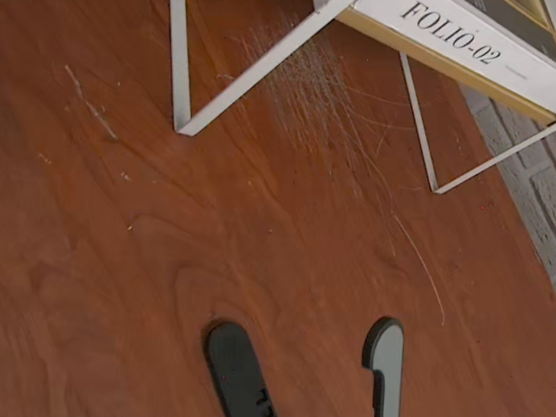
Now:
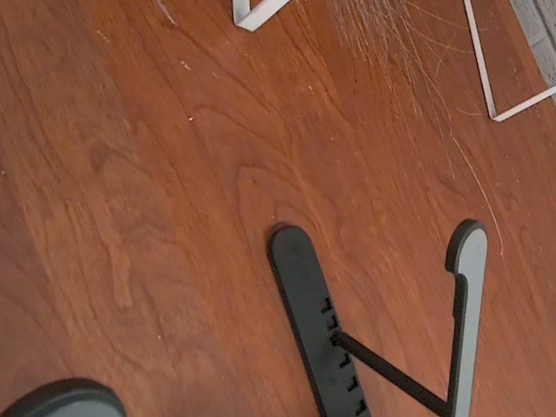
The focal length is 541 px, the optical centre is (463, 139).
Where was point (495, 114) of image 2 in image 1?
[437, 187]
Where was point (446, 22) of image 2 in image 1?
[387, 103]
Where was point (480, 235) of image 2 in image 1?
[396, 328]
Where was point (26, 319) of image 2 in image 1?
out of view
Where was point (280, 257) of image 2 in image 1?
[216, 353]
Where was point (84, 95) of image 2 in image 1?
[25, 217]
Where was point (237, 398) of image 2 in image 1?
out of view
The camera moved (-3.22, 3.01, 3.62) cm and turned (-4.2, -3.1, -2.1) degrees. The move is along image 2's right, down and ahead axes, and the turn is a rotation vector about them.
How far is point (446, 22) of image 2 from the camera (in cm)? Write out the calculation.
In image 1: (387, 103)
Lens distortion: small, but non-square pixels can throw off triangulation
Depth by eye ~ 57.8 cm
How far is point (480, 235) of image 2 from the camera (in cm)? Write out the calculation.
In image 1: (396, 328)
Lens distortion: small, but non-square pixels can throw off triangulation
Depth by eye ~ 26.1 cm
